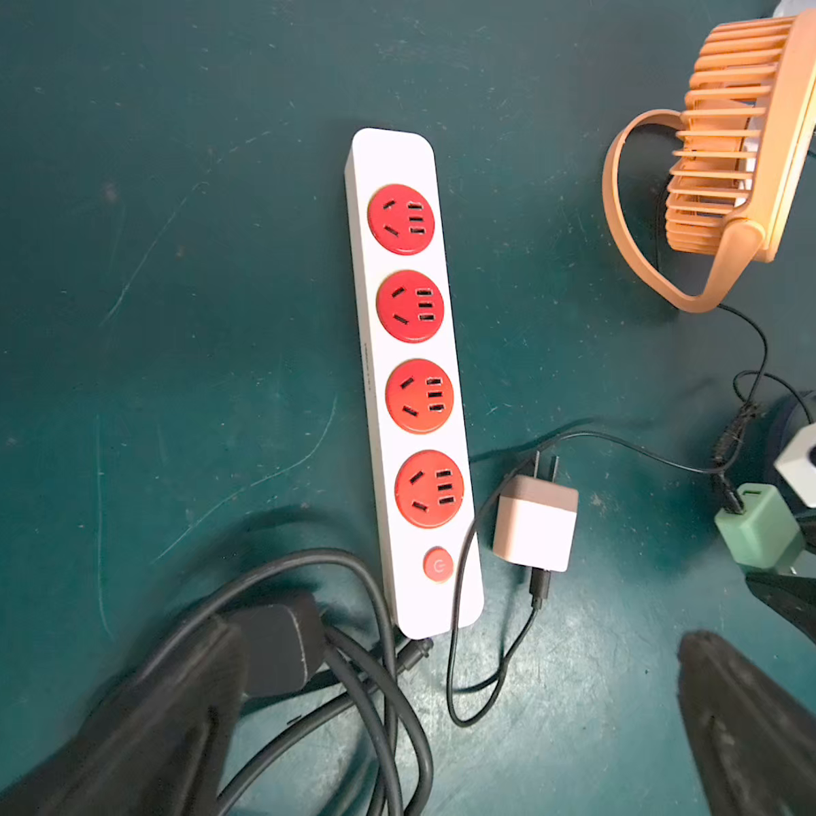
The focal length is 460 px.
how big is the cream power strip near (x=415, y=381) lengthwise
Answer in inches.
around 9.6 inches

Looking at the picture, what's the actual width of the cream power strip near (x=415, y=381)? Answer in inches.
around 1.9 inches

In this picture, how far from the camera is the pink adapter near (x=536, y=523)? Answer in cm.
around 25.2 centimeters

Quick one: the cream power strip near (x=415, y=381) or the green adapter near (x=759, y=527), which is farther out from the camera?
the green adapter

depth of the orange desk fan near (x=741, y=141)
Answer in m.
around 0.245 meters

